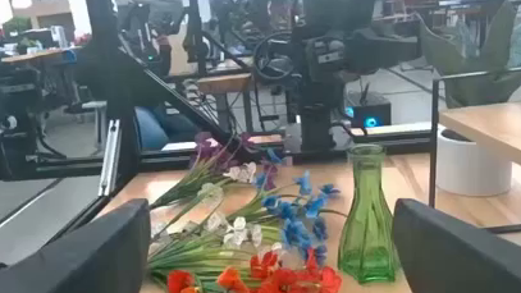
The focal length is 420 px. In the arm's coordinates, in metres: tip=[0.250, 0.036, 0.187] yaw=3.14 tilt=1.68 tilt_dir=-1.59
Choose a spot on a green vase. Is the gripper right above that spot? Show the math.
Green vase: at (366, 253)
Where the gripper would land: below the picture
Offset right in the picture ~ 0.093 m
Offset up in the picture ~ 0.266 m
Picture right, in the arm's axes = (cos(yaw), sin(yaw)) = (cos(3.14), sin(3.14)) = (-1.000, 0.002)
Picture up, in the arm's axes = (-sin(yaw), cos(yaw)) = (-0.002, -1.000)
Move = offset right * picture right + offset up * picture up = 0.093 * (-1.000, 0.002) + 0.266 * (-0.002, -1.000) = (-0.094, -0.266) m
Target = tip + move = (0.250, 0.036) + (-0.094, -0.266) = (0.156, -0.230) m
Length of the move = sqrt((-0.094)**2 + (-0.266)**2) = 0.282 m
Lined up (within 0.02 m)? 0.282 >= 0.02, so no
